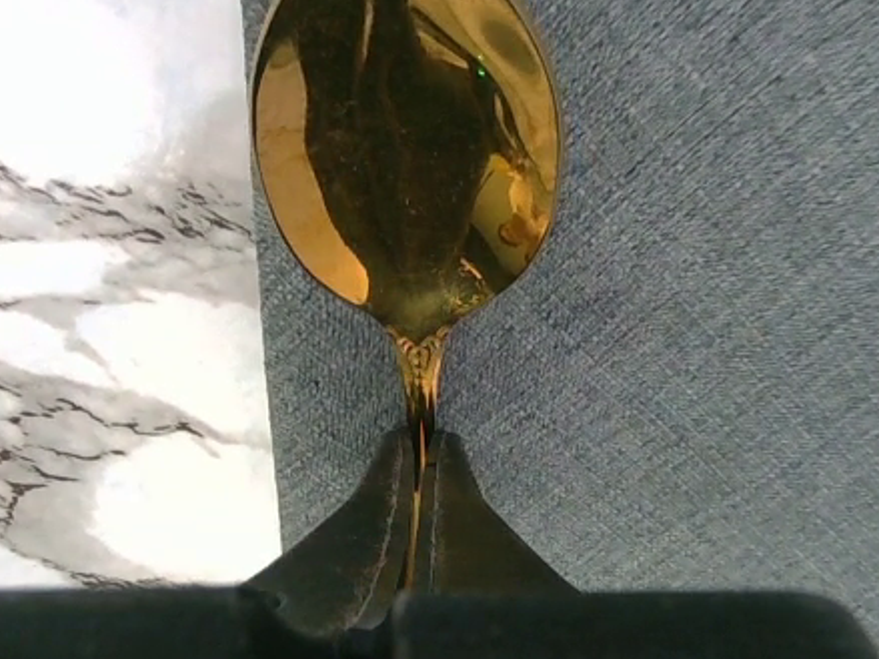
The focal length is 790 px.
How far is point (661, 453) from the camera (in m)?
0.17
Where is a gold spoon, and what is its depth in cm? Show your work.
Location: (405, 109)
Endpoints: (293, 251), (557, 104)
Span in pixels = √((557 − 293)² + (251 − 104)²) = 302 px
Actual span ≈ 4.0 cm
Depth = focal length × actual span ÷ span in pixels = 790 × 4.0 ÷ 302 = 10.5 cm
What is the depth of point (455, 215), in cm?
10.6
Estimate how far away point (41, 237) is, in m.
0.14
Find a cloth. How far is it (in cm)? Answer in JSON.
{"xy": [787, 359], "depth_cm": 15.7}
